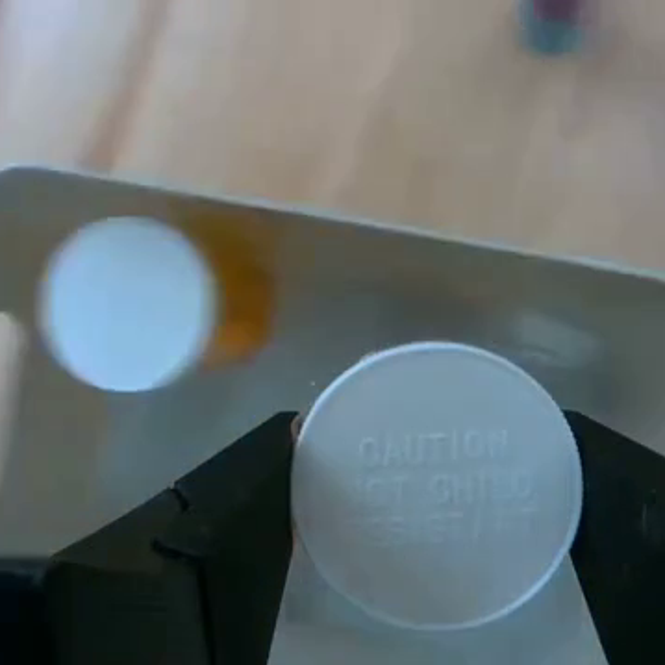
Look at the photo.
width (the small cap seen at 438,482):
4.3 cm
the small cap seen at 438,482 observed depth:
8.9 cm
